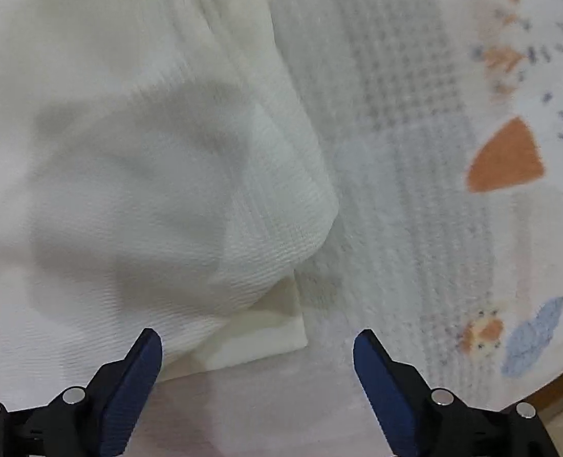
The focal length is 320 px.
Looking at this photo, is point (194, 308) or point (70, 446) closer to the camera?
point (70, 446)

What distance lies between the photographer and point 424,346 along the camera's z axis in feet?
0.536

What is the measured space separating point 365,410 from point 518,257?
0.135 metres

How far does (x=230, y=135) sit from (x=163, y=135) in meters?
0.030

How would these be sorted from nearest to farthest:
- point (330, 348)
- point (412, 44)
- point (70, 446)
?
point (70, 446) → point (412, 44) → point (330, 348)

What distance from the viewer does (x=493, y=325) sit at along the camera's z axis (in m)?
0.159

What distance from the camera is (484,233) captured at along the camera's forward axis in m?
0.147

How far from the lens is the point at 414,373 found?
0.084 metres

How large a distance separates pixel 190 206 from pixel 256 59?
73mm

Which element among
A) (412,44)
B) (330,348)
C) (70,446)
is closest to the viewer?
(70,446)

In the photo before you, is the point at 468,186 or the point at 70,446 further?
the point at 468,186

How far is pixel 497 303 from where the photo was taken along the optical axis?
0.155 metres

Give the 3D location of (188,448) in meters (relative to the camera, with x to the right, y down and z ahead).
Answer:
(-0.068, 0.167, 0.192)

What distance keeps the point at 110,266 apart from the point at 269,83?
11.5cm

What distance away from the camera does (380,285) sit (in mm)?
156

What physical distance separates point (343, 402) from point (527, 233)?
15.3cm

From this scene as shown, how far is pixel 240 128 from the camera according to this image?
0.431 ft

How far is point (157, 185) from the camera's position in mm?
134

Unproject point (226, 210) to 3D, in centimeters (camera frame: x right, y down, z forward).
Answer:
(-2.4, -0.8, 13.7)

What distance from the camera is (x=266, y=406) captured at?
0.583 ft

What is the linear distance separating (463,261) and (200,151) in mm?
143

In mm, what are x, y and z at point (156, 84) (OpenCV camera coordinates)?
(-53, -65, 122)

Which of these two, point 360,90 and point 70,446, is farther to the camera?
point 360,90
